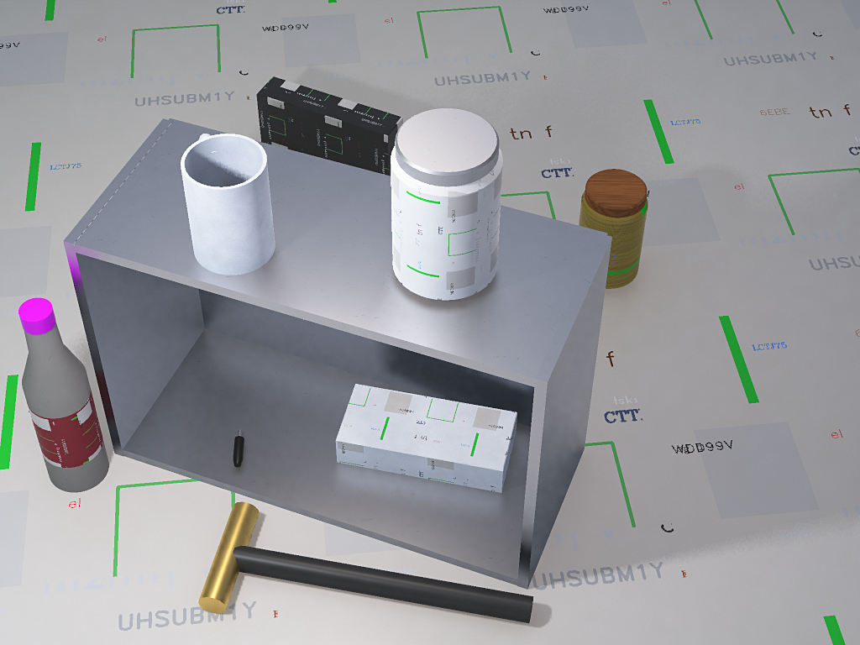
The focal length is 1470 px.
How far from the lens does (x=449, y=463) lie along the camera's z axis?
1.433 meters

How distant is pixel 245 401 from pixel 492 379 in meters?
0.261

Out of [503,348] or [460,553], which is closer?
[503,348]

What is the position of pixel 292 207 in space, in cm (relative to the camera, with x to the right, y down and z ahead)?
(-12.2, -10.3, 131.1)

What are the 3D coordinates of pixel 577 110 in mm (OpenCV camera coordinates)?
(188, -271, 1880)

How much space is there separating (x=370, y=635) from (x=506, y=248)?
37.9cm

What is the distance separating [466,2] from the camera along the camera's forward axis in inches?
80.43

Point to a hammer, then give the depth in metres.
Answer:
[343,577], 1.366 metres

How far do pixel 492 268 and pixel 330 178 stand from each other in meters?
0.198

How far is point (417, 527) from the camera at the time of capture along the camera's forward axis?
1.421 m

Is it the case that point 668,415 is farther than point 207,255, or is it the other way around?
point 668,415

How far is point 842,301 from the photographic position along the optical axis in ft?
5.405

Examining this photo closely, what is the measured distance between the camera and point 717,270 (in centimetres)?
168.0

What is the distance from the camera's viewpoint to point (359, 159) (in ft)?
5.710

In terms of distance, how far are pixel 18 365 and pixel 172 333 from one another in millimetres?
185

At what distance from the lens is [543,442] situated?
1.235 m

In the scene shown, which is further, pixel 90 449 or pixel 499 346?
pixel 90 449

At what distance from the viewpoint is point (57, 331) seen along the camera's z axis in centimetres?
133.3

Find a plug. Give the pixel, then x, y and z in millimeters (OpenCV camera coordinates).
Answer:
[238,448], at (-191, 127, 1473)
